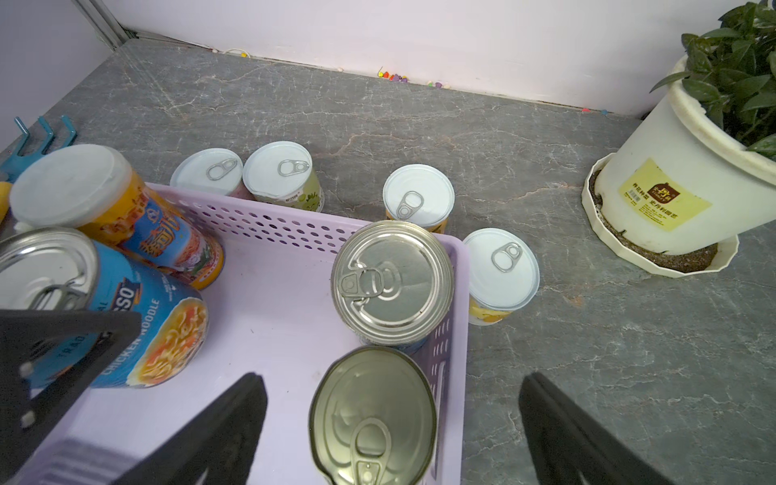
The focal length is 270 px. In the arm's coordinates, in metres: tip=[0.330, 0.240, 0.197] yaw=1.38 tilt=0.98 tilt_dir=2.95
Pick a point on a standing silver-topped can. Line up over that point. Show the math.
Standing silver-topped can: at (374, 415)
Spot straight below the gripper: (391, 395)
Error right in the picture ≈ -0.009 m
Error up in the picture ≈ -0.009 m
Picture right, in the arm's axes = (cos(yaw), sin(yaw)) = (cos(1.38), sin(1.38)) = (0.190, 0.982)
Picture up, in the arm's axes = (-sin(yaw), cos(yaw)) = (-0.982, 0.190)
Move = error right * picture right + error up * picture up = -0.009 * (0.190, 0.982) + (-0.009) * (-0.982, 0.190) = (0.007, -0.011) m
Target = tip + move = (0.330, 0.240) + (0.007, -0.011) = (0.337, 0.229) m
Length of the move = sqrt(0.007^2 + (-0.011)^2) = 0.013 m
Lined up already (within 0.02 m)? 0.013 < 0.02, so yes
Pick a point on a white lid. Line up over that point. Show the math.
White lid: at (73, 185)
Spot straight below the gripper: (391, 395)
Error right in the picture ≈ -0.214 m
Error up in the picture ≈ 0.112 m
Picture right, in the arm's axes = (cos(yaw), sin(yaw)) = (cos(1.38), sin(1.38)) = (0.190, 0.982)
Picture up, in the arm's axes = (-sin(yaw), cos(yaw)) = (-0.982, 0.190)
Move = error right * picture right + error up * picture up = -0.214 * (0.190, 0.982) + 0.112 * (-0.982, 0.190) = (-0.151, -0.189) m
Target = tip + move = (0.330, 0.240) + (-0.151, -0.189) = (0.179, 0.051) m
Length of the move = sqrt((-0.151)^2 + (-0.189)^2) = 0.242 m
Lined up already (within 0.02 m)? 0.242 >= 0.02, so no
